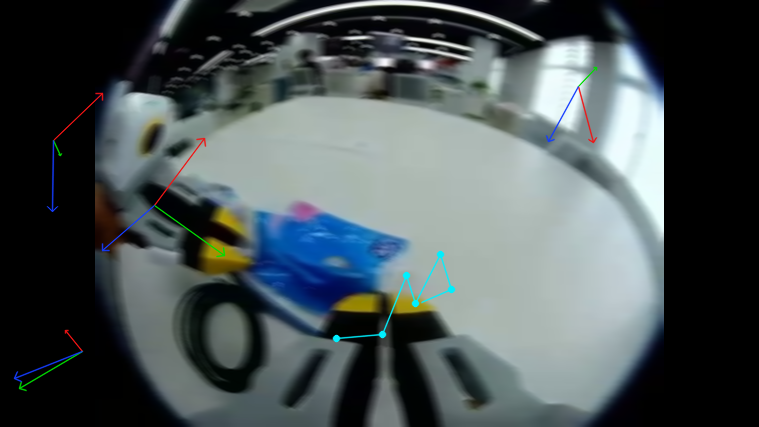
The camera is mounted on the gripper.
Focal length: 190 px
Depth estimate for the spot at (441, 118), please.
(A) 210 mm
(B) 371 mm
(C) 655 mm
(C) 655 mm
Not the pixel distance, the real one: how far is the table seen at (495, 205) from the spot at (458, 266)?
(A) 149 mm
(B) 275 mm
(A) 149 mm
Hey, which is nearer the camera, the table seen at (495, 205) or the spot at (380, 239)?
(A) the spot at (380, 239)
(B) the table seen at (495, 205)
(A) the spot at (380, 239)
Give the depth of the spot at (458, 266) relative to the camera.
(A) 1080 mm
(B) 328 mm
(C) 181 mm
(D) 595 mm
(C) 181 mm
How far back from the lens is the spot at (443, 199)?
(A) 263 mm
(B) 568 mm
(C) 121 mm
(A) 263 mm
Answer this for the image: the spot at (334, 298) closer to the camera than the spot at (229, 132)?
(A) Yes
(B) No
(A) Yes
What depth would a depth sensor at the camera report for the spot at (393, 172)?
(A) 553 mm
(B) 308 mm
(B) 308 mm
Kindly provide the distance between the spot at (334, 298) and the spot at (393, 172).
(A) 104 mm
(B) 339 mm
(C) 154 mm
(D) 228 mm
(D) 228 mm
